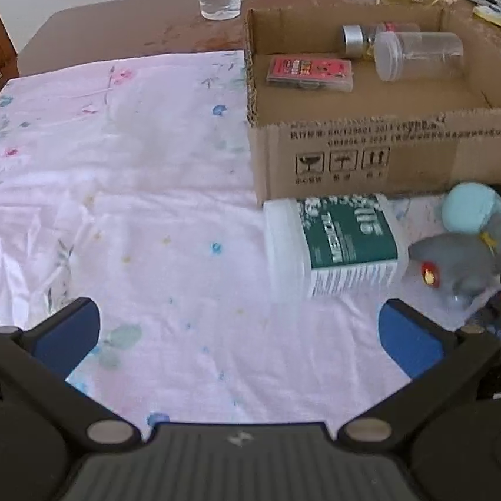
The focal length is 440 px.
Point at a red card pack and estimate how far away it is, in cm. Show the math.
Position in the image: (308, 72)
Edges: (269, 68), (352, 76)
Apparent size = √((352 - 269)² + (76 - 68)²) = 83 px
Real size ≈ 8.6 cm
Depth = focal length · real size / apparent size = 440 · 8.6 / 83 = 45.6 cm
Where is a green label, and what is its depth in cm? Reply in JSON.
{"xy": [332, 245], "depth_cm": 25.0}
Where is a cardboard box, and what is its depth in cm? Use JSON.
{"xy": [397, 151], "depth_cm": 29.5}
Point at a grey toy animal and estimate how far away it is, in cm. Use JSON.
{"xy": [467, 257], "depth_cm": 24.0}
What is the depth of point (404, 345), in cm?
11.6
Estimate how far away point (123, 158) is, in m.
0.383
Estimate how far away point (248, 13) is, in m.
0.447
